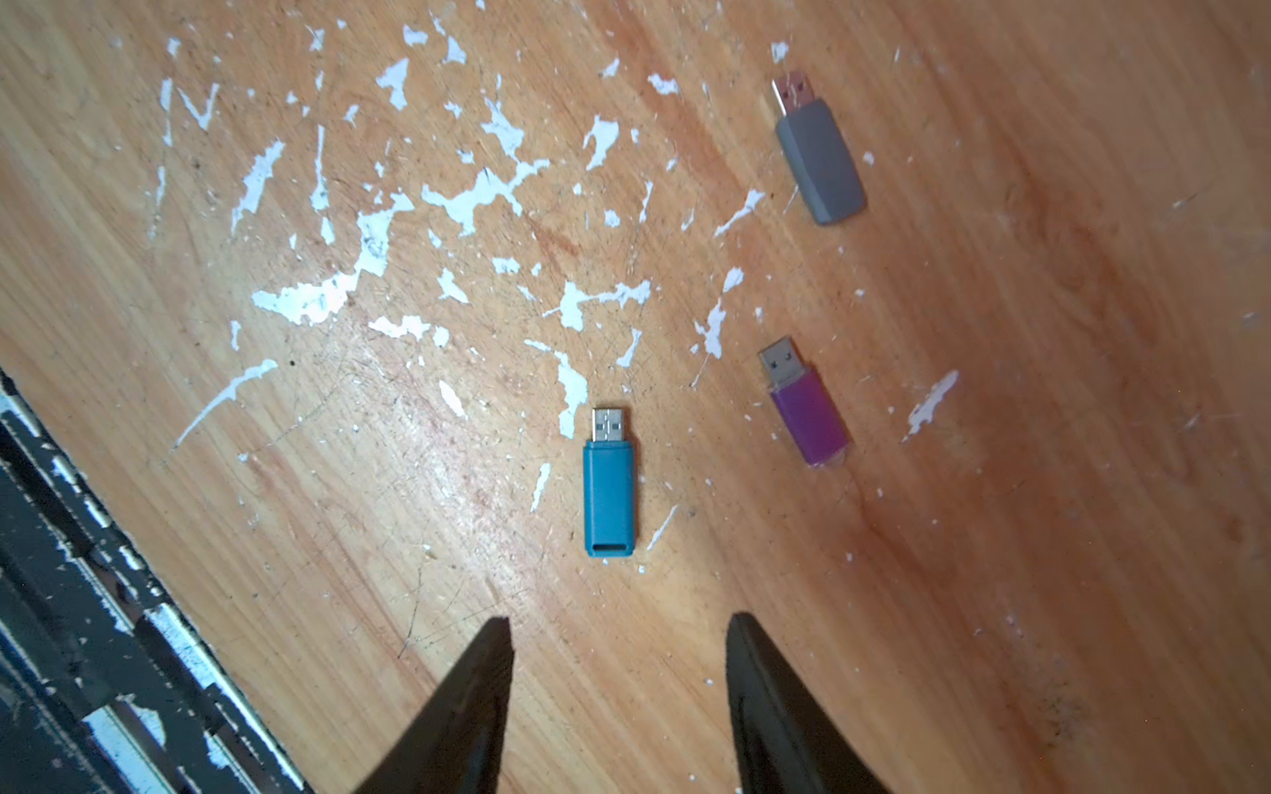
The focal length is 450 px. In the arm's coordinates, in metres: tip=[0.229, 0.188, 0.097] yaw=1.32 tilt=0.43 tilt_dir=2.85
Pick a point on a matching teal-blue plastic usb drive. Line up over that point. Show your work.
Matching teal-blue plastic usb drive: at (608, 495)
Where the gripper would land: (623, 520)
Error right in the picture: about -0.007 m
Error up in the picture: about 0.010 m
Picture right, in the arm's axes = (cos(yaw), sin(yaw)) = (cos(1.32), sin(1.32)) = (0.248, 0.969)
Picture up, in the arm's axes = (-sin(yaw), cos(yaw)) = (-0.969, 0.248)
Move = error right * picture right + error up * picture up = -0.007 * (0.248, 0.969) + 0.010 * (-0.969, 0.248) = (-0.011, -0.004) m
Target = tip + move = (0.229, 0.188) + (-0.011, -0.004) = (0.218, 0.184) m
Length of the move = sqrt((-0.011)^2 + (-0.004)^2) = 0.012 m
Lined up to begin with (within 0.02 m)? 0.012 < 0.02, so yes
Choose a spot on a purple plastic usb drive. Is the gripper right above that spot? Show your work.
Purple plastic usb drive: at (809, 411)
Where the gripper would land: (623, 520)
Error right in the picture: about 0.071 m
Error up in the picture: about 0.041 m
Picture right, in the arm's axes = (cos(yaw), sin(yaw)) = (cos(1.32), sin(1.32)) = (0.248, 0.969)
Picture up, in the arm's axes = (-sin(yaw), cos(yaw)) = (-0.969, 0.248)
Move = error right * picture right + error up * picture up = 0.071 * (0.248, 0.969) + 0.041 * (-0.969, 0.248) = (-0.022, 0.079) m
Target = tip + move = (0.229, 0.188) + (-0.022, 0.079) = (0.207, 0.267) m
Length of the move = sqrt((-0.022)^2 + 0.079^2) = 0.082 m
Lined up (within 0.02 m)? 0.082 >= 0.02, so no
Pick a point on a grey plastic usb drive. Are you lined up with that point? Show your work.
Grey plastic usb drive: at (817, 162)
Where the gripper would land: (623, 520)
Error right in the picture: about 0.073 m
Error up in the picture: about 0.129 m
Picture right, in the arm's axes = (cos(yaw), sin(yaw)) = (cos(1.32), sin(1.32)) = (0.248, 0.969)
Picture up, in the arm's axes = (-sin(yaw), cos(yaw)) = (-0.969, 0.248)
Move = error right * picture right + error up * picture up = 0.073 * (0.248, 0.969) + 0.129 * (-0.969, 0.248) = (-0.107, 0.103) m
Target = tip + move = (0.229, 0.188) + (-0.107, 0.103) = (0.122, 0.291) m
Length of the move = sqrt((-0.107)^2 + 0.103^2) = 0.149 m
Lined up (within 0.02 m)? 0.149 >= 0.02, so no
